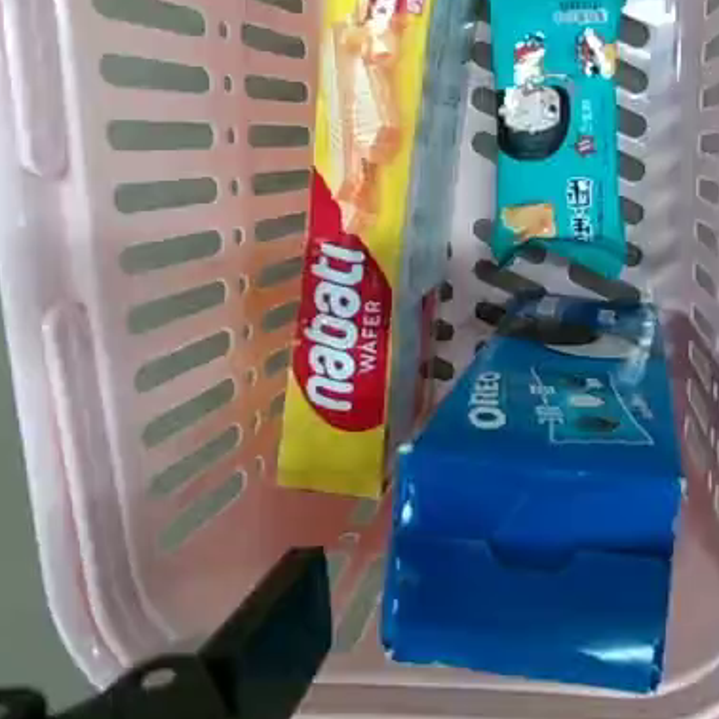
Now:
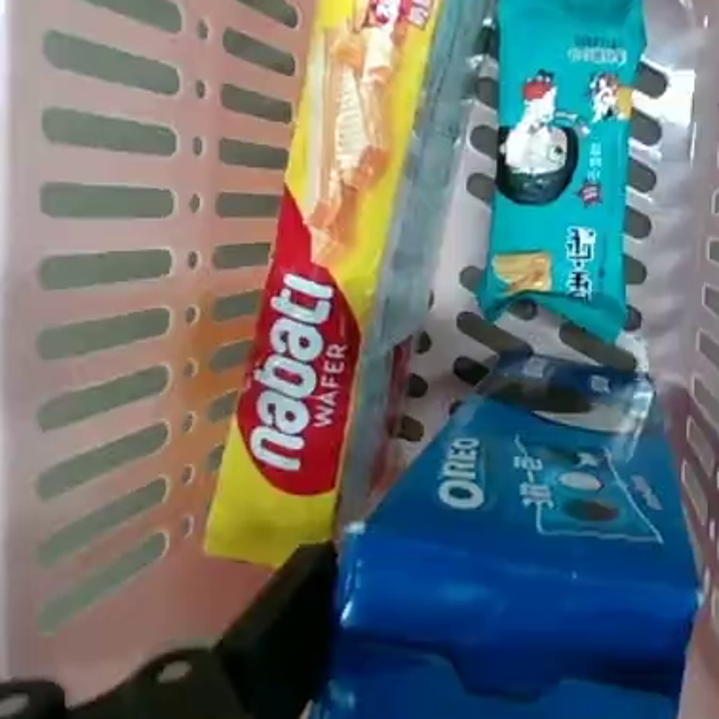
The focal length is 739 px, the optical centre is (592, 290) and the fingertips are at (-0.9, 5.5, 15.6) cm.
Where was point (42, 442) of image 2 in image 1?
[140, 402]
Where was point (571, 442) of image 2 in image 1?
[579, 369]
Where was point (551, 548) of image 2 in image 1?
[562, 454]
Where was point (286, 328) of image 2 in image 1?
[327, 290]
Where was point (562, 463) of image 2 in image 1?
[571, 387]
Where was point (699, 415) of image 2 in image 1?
[697, 338]
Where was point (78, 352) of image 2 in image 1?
[158, 325]
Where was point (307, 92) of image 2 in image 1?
[322, 79]
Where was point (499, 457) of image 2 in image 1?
[517, 386]
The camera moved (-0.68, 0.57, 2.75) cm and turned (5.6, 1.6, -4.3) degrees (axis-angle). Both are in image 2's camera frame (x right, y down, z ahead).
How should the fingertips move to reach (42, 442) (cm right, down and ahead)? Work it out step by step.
In image 1: (140, 402)
Lens distortion: small
Without the rotation = (140, 402) rotated by (-5.6, -1.6, 4.3) degrees = (93, 443)
Disparity in x = 93 - 42 = 51 px
Pixels from centre = 93 - 592 = -499 px
Depth = (focal length * move right - pixels from centre * move ahead) / disparity = (739 * (-0.68) - (-499) * 2.75) / 51 = (-502.52 - (-1372.25)) / 51 = 869.73 / 51 = 17.1 cm
Right of the camera = (x - centre x) * depth / focal length = (42 - 592) * 17.1 / 739 = -12.7 cm
Down from the camera = (y - centre y) * depth / focal length = (442 - 290) * 17.1 / 739 = 3.5 cm
Offset = (right, down, depth) - fingertips = (-12.7, 3.5, 17.1) - (-0.9, 5.5, 15.6) = (-11.8, -2.0, 1.5) cm
Between the fingers? no
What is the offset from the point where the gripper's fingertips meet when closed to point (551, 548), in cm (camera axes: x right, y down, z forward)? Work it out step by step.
In image 1: (562, 454)
Lens distortion: small
Without the rotation = (562, 454) rotated by (-5.6, -1.6, 4.3) degrees = (525, 528)
Disparity in x = 525 - 551 = -26 px
Pixels from centre = 525 - 592 = -67 px
Depth = (focal length * move right - pixels from centre * move ahead) / disparity = (739 * (-0.68) - (-67) * 2.75) / (-26) = (-502.52 - (-184.25)) / (-26) = -318.27 / (-26) = 12.2 cm
Right of the camera = (x - centre x) * depth / focal length = (551 - 592) * 12.2 / 739 = -0.7 cm
Down from the camera = (y - centre y) * depth / focal length = (548 - 290) * 12.2 / 739 = 4.3 cm
Offset = (right, down, depth) - fingertips = (-0.7, 4.3, 12.2) - (-0.9, 5.5, 15.6) = (0.2, -1.2, -3.4) cm
Between the fingers? maybe
